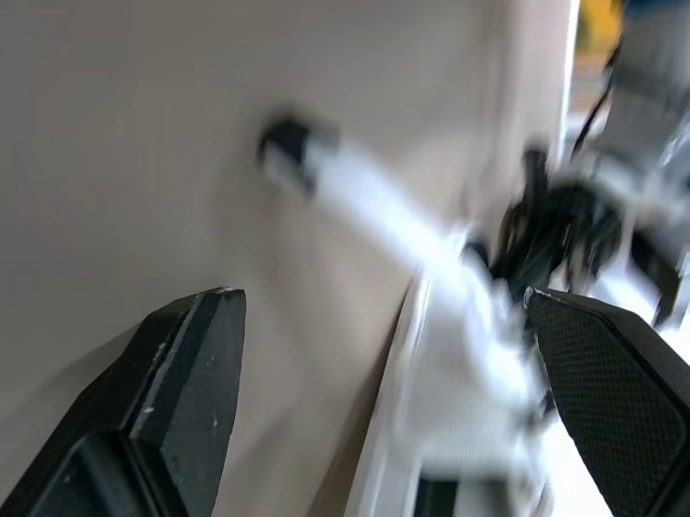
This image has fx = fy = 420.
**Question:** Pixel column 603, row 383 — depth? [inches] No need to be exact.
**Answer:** 3 in

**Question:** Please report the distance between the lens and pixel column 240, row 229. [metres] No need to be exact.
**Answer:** 0.10 m

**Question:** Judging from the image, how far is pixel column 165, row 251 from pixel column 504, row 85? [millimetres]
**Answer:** 258 mm

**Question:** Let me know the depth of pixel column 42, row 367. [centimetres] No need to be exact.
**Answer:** 7 cm

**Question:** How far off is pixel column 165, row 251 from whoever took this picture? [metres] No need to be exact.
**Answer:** 0.08 m

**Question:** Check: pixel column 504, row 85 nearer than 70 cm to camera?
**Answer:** yes

